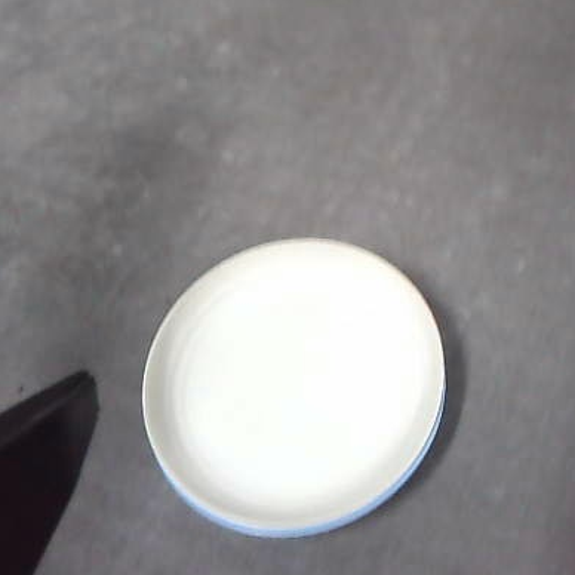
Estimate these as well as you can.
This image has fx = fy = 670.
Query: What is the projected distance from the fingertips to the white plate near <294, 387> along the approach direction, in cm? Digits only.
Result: 28.9
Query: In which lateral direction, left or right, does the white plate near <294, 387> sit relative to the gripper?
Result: left
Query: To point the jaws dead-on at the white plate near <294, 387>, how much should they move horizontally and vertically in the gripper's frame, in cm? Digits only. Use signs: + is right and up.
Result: -3.3, -19.8
